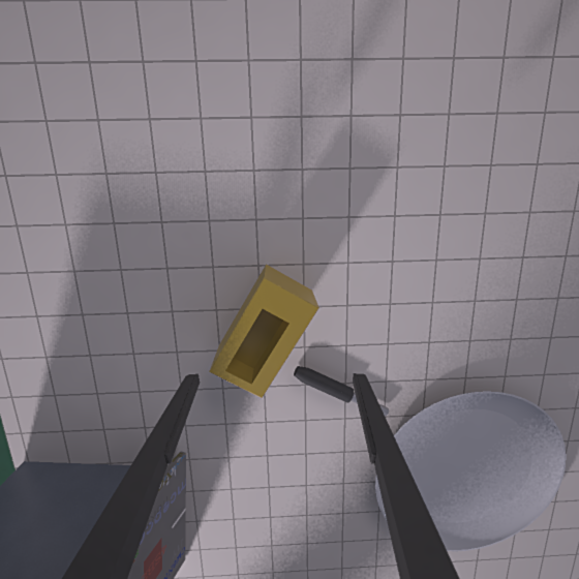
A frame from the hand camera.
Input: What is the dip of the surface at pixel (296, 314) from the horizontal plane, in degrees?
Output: 0
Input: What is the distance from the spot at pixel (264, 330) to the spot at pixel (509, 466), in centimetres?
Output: 21.7
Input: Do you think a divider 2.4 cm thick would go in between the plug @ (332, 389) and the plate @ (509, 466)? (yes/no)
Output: no
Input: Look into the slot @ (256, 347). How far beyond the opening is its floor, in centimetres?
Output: 1.9
